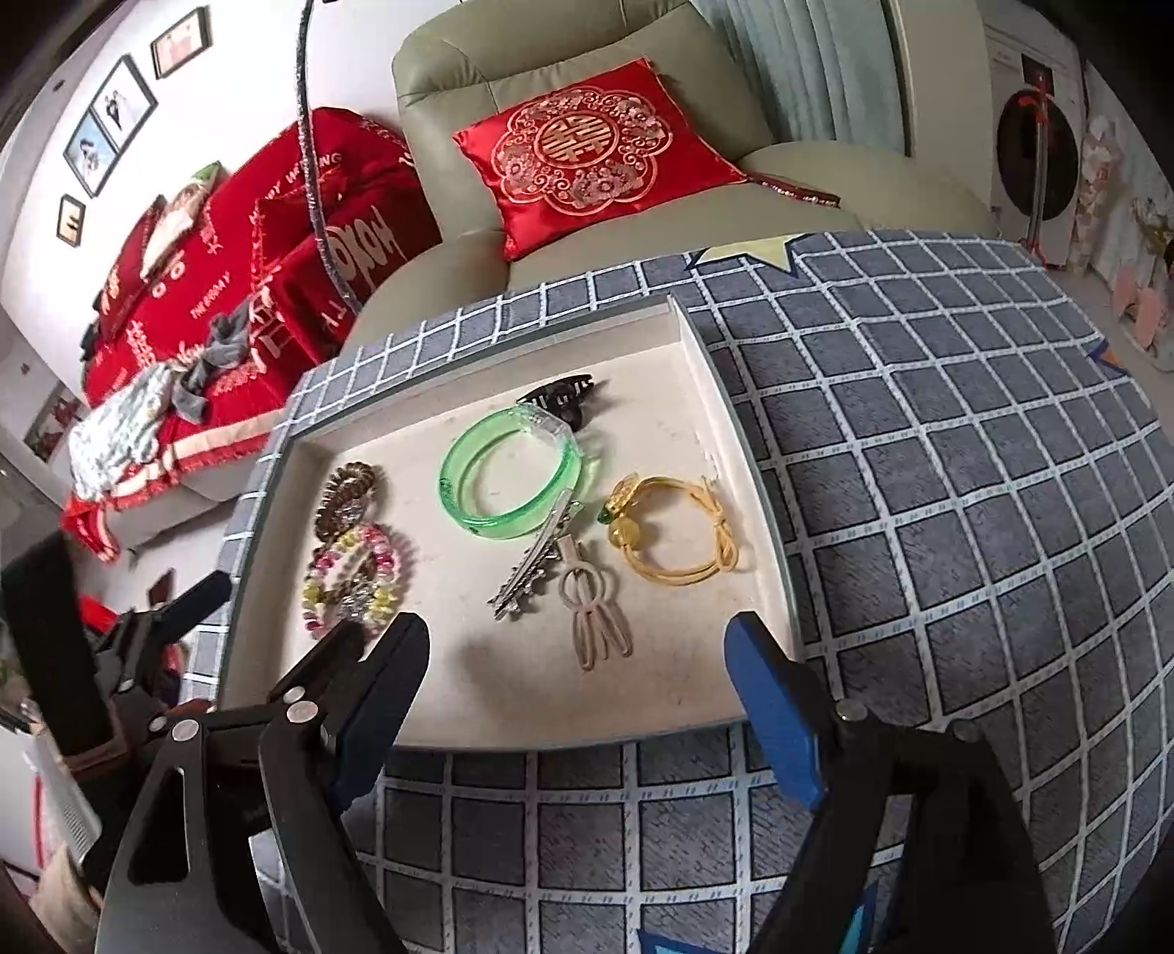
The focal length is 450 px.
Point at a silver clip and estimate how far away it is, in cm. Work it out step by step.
Position in the image: (507, 604)
Opposite edges: (497, 619), (571, 505)
Apparent size = √((571 - 497)² + (619 - 505)²) = 136 px
Real size ≈ 6.0 cm
Depth = focal length × real size / apparent size = 450 × 6.0 / 136 = 19.9 cm
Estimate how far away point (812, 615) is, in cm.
15.1
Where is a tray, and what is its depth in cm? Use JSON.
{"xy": [499, 684], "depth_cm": 17.6}
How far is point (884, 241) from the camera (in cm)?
24.8
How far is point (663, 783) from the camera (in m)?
0.137
